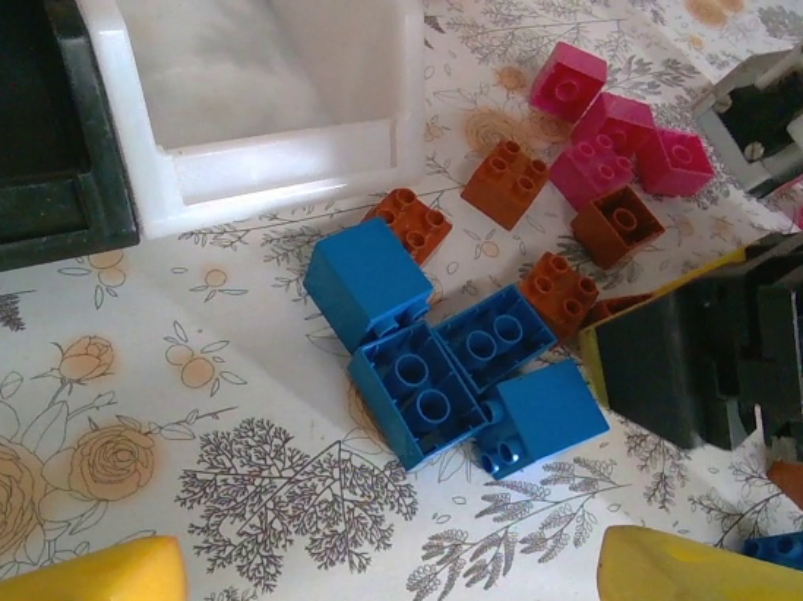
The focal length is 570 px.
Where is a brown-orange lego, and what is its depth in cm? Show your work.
Location: (508, 182)
Opposite edges: (484, 214), (526, 156)
Apparent size = √((526 − 484)² + (214 − 156)²) = 72 px
Real size ≈ 3.6 cm
Depth = focal length × real size / apparent size = 570 × 3.6 / 72 = 28.5 cm
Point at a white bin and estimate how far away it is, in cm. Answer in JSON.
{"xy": [253, 108], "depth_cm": 27.5}
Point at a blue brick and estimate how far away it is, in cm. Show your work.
Location: (364, 281)
Opposite edges: (333, 235), (397, 328)
Apparent size = √((397 − 333)² + (328 − 235)²) = 113 px
Real size ≈ 4.4 cm
Depth = focal length × real size / apparent size = 570 × 4.4 / 113 = 22.2 cm
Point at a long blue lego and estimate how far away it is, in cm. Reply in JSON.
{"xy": [495, 337], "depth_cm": 23.5}
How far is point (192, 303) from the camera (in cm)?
22.6
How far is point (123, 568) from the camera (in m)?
0.079
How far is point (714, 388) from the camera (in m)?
0.196
